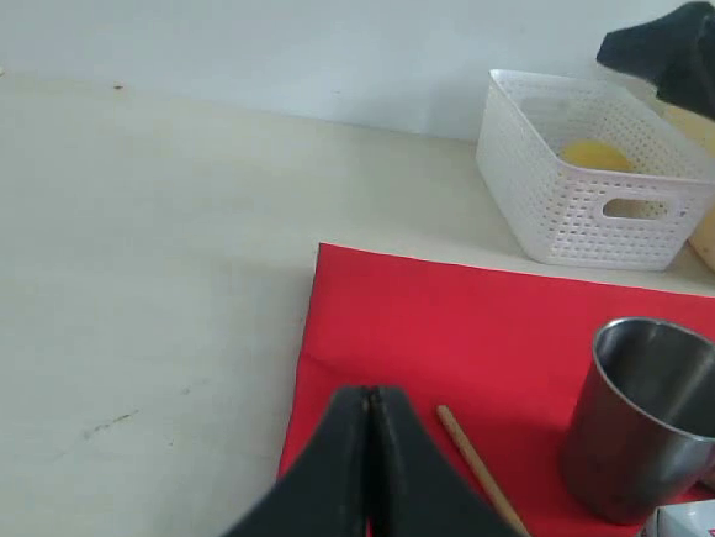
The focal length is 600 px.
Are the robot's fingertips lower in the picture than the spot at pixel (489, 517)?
No.
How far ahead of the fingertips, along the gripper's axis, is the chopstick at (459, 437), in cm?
17.3 centimeters along the approach axis.
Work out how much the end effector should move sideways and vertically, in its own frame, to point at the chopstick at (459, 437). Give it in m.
In the gripper's own frame, pointing the fingers straight at the chopstick at (459, 437) calls for a shift of 0.047 meters to the right and 0.127 meters down.
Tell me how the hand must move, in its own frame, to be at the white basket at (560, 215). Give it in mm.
In the end effector's own frame, reaching the white basket at (560, 215) takes a move of 144 millimeters to the right, 52 millimeters down and 344 millimeters forward.
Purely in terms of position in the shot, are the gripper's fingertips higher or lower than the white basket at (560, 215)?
In the shot, the gripper's fingertips appear lower than the white basket at (560, 215).
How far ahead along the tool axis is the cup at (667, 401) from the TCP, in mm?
Around 174 millimeters forward.
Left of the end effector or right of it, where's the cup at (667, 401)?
Right, that's it.
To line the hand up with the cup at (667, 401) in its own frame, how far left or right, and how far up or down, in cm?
The alignment correction needed for the cup at (667, 401) in the gripper frame is 15.5 centimeters to the right and 10.5 centimeters down.
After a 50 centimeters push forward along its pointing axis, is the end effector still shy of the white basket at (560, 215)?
no
